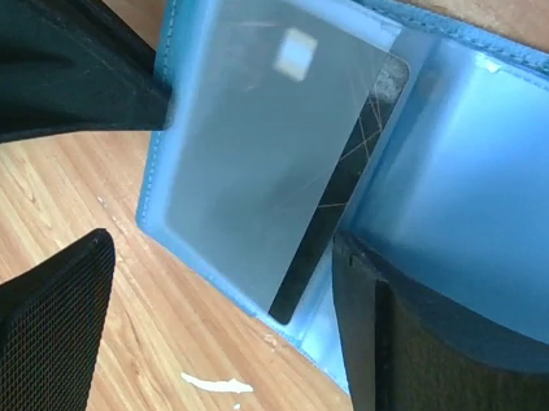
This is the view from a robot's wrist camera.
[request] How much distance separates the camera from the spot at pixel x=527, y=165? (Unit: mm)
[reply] Looks like 119 millimetres.
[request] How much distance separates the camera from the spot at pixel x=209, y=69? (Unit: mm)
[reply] Looks like 156 millimetres.
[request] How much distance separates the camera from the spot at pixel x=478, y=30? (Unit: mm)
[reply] Looks like 123 millimetres.
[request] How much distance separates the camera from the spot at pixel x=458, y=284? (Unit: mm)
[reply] Looks like 133 millimetres.
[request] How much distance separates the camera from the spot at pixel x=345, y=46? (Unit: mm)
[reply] Looks like 129 millimetres.
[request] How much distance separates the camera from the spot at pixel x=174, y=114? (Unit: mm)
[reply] Looks like 171 millimetres.
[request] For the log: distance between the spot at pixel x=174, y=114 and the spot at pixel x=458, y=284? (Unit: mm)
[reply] The distance is about 95 millimetres.
